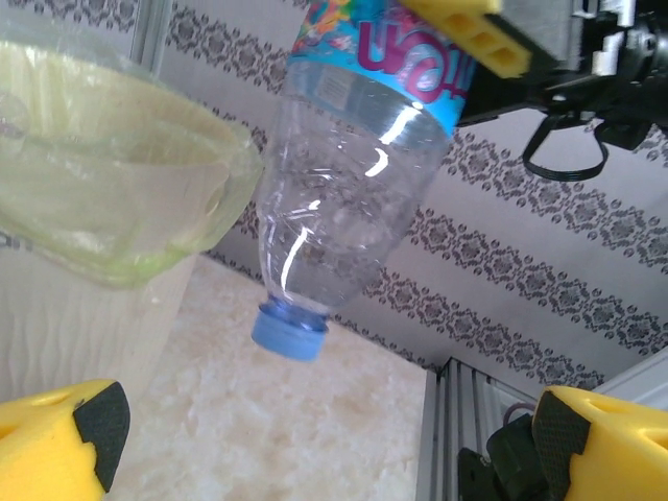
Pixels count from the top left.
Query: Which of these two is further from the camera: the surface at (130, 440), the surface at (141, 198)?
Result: the surface at (130, 440)
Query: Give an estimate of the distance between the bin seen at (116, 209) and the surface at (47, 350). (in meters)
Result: 0.141 metres
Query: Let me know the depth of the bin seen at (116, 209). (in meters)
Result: 0.263 metres
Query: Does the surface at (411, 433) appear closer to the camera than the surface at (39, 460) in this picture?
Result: nope
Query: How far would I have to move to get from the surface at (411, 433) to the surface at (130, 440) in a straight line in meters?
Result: 0.356 metres
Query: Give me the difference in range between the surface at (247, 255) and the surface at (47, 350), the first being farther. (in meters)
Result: 0.501 metres
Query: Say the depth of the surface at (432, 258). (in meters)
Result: 0.710 metres
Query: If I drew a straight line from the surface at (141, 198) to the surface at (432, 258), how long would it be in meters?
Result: 0.537 metres
